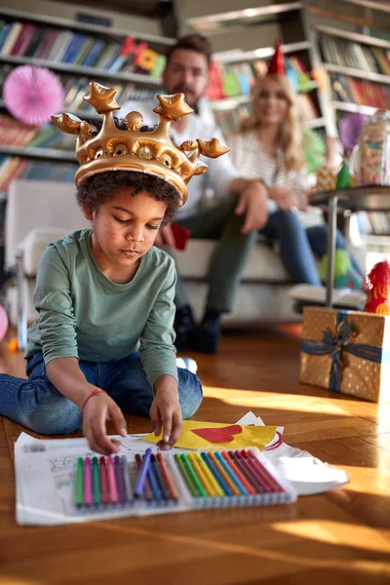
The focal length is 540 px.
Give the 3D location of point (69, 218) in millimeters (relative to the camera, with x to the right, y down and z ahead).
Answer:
(-601, -353, 2578)

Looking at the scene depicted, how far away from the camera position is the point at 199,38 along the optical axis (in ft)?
7.21

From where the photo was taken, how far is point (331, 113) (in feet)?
11.1

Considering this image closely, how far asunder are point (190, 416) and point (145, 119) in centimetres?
135

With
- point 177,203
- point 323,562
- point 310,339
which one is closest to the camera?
point 323,562

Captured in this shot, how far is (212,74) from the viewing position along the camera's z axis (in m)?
3.19

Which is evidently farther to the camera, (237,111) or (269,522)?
(237,111)

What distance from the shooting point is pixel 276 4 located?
3482mm

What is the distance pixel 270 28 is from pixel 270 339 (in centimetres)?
234

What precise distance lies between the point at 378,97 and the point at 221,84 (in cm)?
117

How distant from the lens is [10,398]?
1003 mm

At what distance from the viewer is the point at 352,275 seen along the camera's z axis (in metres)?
1.98

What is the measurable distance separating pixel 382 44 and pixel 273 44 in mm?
760

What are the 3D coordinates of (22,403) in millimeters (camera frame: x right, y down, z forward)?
(-309, 199, 964)

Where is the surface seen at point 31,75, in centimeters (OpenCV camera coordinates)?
(-84, -112, 276)

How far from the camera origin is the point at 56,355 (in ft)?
2.79

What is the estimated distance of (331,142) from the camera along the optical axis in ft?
9.55

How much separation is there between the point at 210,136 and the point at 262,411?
1.49 m

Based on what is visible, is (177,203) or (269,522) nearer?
(269,522)

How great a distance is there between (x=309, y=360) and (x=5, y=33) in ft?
8.14

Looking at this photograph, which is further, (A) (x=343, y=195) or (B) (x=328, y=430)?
(A) (x=343, y=195)

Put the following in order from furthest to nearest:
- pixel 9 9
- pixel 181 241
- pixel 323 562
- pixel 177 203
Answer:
1. pixel 9 9
2. pixel 181 241
3. pixel 177 203
4. pixel 323 562

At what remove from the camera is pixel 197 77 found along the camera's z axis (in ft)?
7.13
